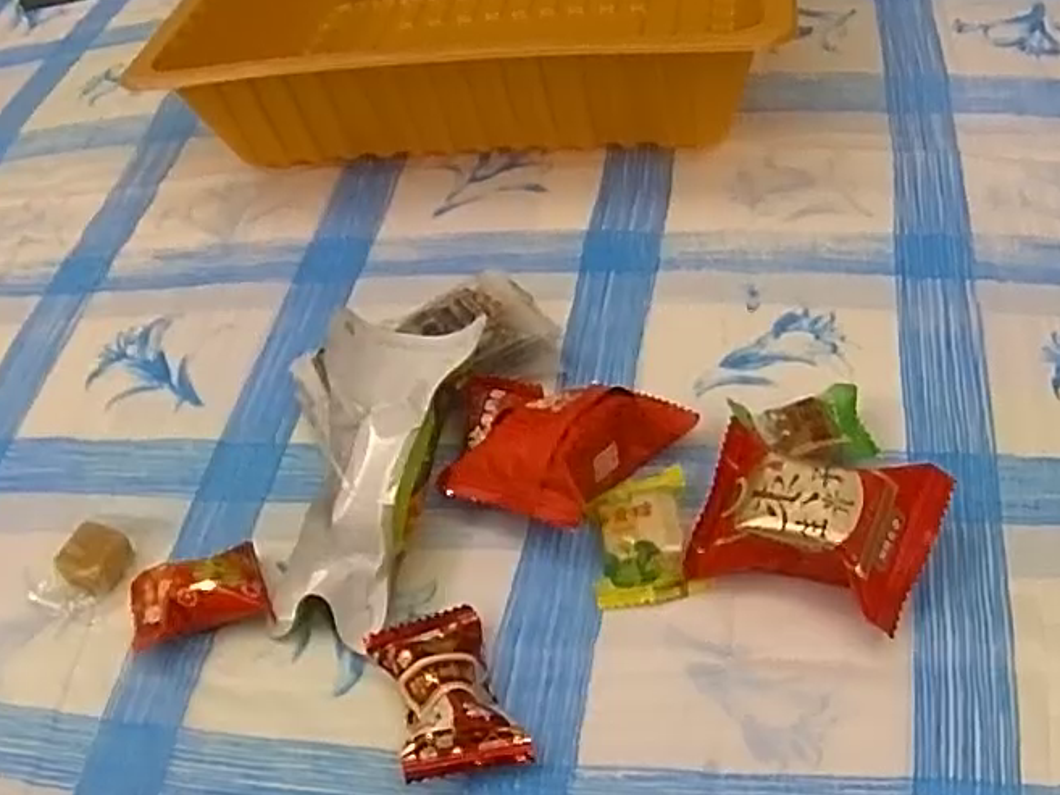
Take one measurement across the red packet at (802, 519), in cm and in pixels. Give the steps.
Physical size ≈ 6.4 cm
Opposite edges: (709, 493), (926, 555)
Size in pixels = √((926 - 709)² + (555 - 493)²) = 226 px
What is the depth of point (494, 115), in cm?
46.0
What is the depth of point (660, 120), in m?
0.45
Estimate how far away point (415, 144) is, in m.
0.48
